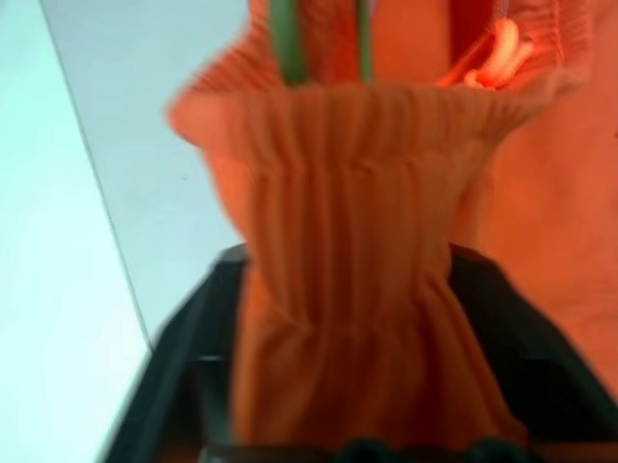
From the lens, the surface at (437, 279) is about 7 centimetres away.
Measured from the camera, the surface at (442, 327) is 6 centimetres away.
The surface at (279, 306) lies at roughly 6 centimetres from the camera.
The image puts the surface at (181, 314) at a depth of 7 centimetres.
